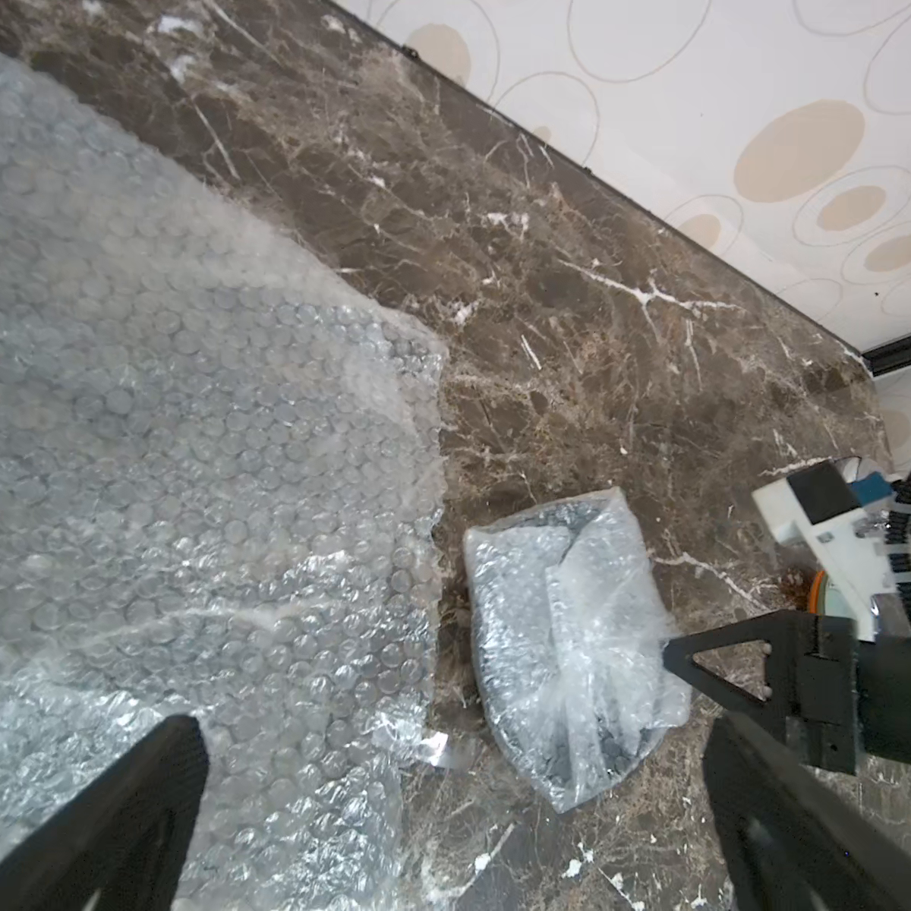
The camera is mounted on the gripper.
- the bubble wrap sheet seen at (86, 476) separation from fingertips: 0.188 meters
